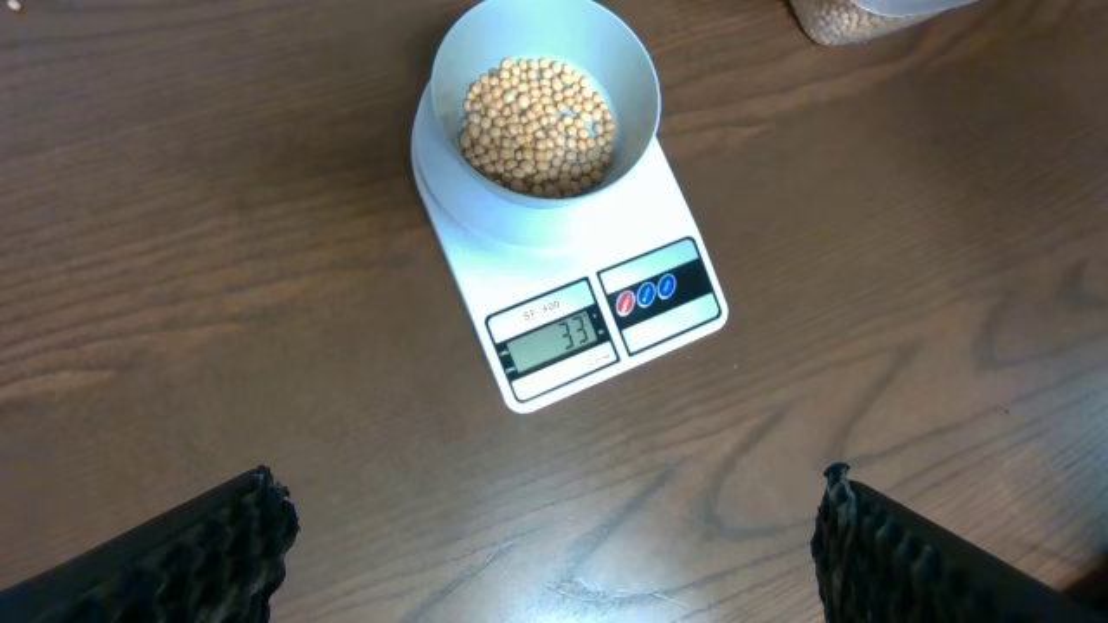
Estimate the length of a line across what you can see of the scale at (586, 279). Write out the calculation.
Real size ≈ 15.2 cm
Opposite edges: (449, 262), (673, 173)
Size in the image = √((673 − 449)² + (262 − 173)²) = 241 px
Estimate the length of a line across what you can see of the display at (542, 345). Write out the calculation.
Real size ≈ 5.1 cm
Opposite edges: (513, 358), (591, 325)
Size in the image = √((591 − 513)² + (358 − 325)²) = 85 px
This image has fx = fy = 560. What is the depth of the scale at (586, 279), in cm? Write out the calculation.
Distance = focal length × real size / size in the image = 560 × 15.2 / 241 = 35.3 cm
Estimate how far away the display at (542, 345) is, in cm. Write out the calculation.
Distance = focal length × real size / size in the image = 560 × 5.1 / 85 = 33.6 cm
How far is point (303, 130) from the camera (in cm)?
35.2
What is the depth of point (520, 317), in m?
0.332
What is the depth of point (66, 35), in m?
0.340
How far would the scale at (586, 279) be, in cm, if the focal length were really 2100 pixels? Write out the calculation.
Distance = focal length × real size / size in the image = 2100 × 15.2 / 241 = 132.4 cm
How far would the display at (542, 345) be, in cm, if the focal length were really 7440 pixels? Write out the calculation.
Distance = focal length × real size / size in the image = 7440 × 5.1 / 85 = 446.4 cm
